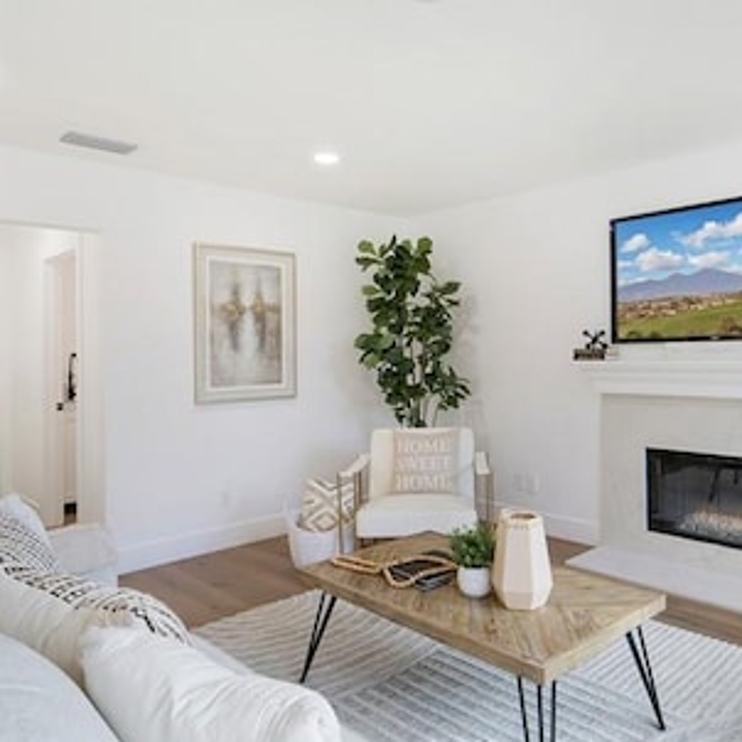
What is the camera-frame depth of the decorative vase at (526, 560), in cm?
215.6
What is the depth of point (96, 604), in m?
1.365
